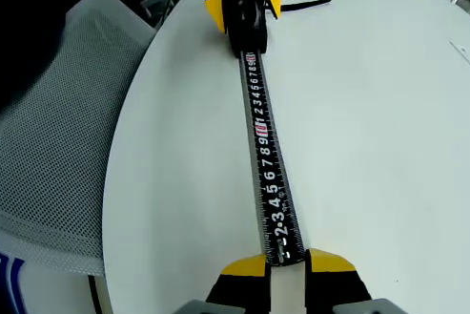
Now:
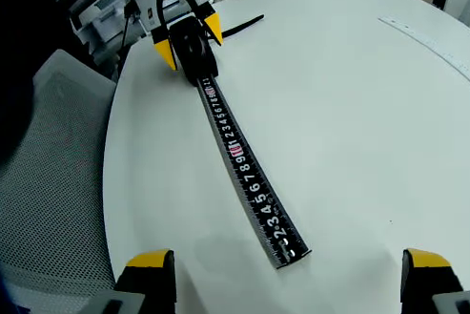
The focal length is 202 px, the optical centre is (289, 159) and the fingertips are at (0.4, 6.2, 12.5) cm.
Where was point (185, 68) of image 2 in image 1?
[231, 36]
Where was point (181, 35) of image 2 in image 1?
out of view
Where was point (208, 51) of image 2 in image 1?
[262, 22]
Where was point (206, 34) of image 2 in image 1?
[264, 4]
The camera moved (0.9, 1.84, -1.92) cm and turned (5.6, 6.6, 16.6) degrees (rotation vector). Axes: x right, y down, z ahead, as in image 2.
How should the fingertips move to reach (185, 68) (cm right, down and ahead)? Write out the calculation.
Same point in image 1: (231, 36)
Lens distortion: too large to triangulate
Estimated depth ≈ 21.7 cm
Right of the camera ≈ -13.4 cm
Down from the camera ≈ -11.7 cm
From the fingertips = (right, down, depth) - fingertips = (-13.4, -11.7, 21.7) - (0.4, 6.2, 12.5) = (-13.8, -17.9, 9.2) cm
Would closing now pinch that exact spot? no
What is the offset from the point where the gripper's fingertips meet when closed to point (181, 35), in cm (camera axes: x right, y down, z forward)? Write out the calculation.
Same point in image 1: out of view, so can't triangulate
Estimated depth ≈ 18.9 cm
Right of the camera ≈ -13.3 cm
Down from the camera ≈ -15.2 cm
From the fingertips = (right, down, depth) - fingertips = (-13.3, -15.2, 18.9) - (0.4, 6.2, 12.5) = (-13.7, -21.4, 6.4) cm
Would closing now pinch that exact spot? no
